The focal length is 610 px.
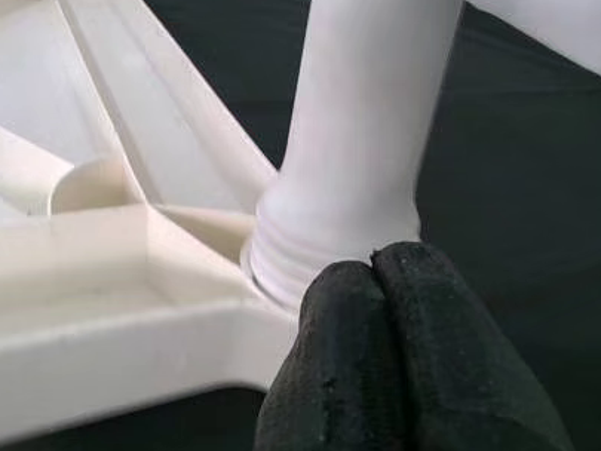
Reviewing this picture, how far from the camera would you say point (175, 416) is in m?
0.189

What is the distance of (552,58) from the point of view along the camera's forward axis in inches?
25.91

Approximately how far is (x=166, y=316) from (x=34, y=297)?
55mm

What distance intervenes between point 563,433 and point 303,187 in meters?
0.112

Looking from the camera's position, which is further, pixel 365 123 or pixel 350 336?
pixel 365 123

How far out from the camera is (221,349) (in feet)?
0.608

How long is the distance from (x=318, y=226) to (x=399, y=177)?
2.6cm

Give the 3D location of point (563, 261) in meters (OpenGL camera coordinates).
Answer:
(0.133, -0.018, -0.299)

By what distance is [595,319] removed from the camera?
26.2 cm

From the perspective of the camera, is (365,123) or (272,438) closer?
(272,438)

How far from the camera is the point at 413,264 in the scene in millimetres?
84

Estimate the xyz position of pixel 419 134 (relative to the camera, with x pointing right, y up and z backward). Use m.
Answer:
(0.032, 0.024, -0.160)

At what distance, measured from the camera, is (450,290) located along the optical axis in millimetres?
77

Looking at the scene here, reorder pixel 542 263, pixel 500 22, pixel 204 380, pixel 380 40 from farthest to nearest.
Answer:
1. pixel 500 22
2. pixel 542 263
3. pixel 204 380
4. pixel 380 40

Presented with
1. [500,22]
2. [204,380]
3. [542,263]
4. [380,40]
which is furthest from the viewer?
[500,22]

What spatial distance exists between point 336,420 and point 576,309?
9.46 inches

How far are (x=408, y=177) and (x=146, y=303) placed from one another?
3.90 inches

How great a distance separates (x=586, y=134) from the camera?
46.4cm

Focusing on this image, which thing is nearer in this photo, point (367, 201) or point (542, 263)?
point (367, 201)

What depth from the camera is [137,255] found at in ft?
0.675

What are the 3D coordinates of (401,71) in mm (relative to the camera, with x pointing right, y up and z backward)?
(24, 37, -146)

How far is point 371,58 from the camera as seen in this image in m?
0.144

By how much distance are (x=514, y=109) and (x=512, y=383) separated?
46.4 cm
